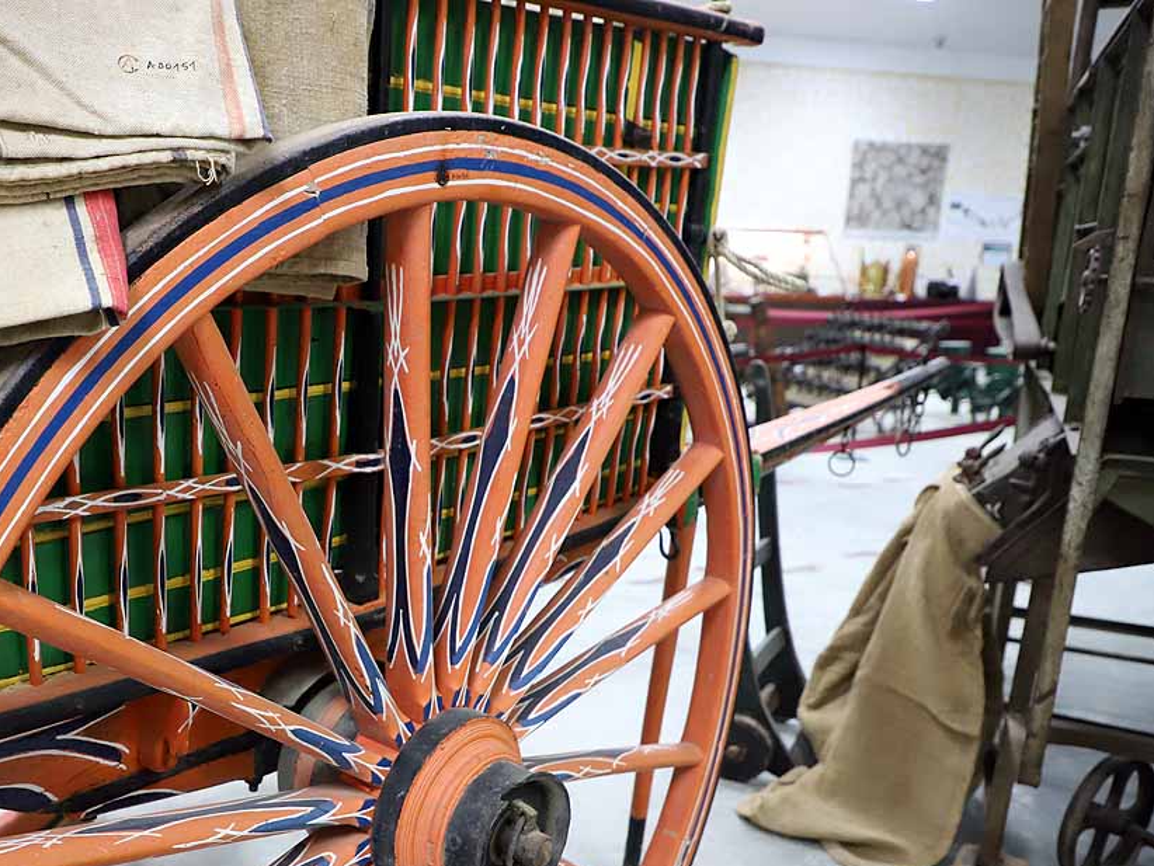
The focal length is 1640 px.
What would a ruler say the wooden spoke located at (410, 461) is, lengthwise (metres)? Return JSON. -> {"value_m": 0.51}
Which of the wooden spoke located at (410, 461) or the burlap sack located at (894, 701) is the shorter distance from the camera? Return JSON. -> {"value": "wooden spoke"}
Distance of the wheel hub from the lens (metres)? Return JSON. -> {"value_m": 1.67}
